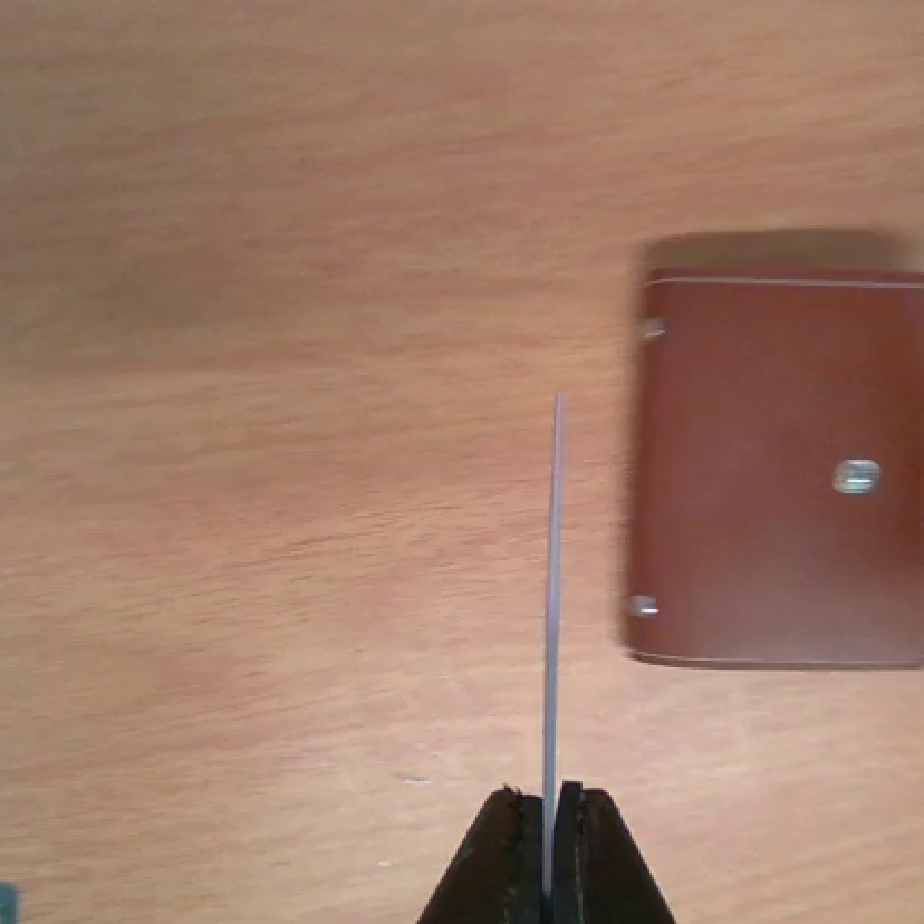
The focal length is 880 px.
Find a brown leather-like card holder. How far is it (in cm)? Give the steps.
Position in the image: (788, 385)
Opposite edges: (777, 666), (795, 274)
Size in the image = √((795 − 777)² + (666 − 274)²) = 392 px
Real size ≈ 10.2 cm
Depth = focal length × real size ÷ size in the image = 880 × 10.2 ÷ 392 = 22.9 cm
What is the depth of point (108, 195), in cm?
20.8
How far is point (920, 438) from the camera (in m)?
0.225
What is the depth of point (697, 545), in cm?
22.8
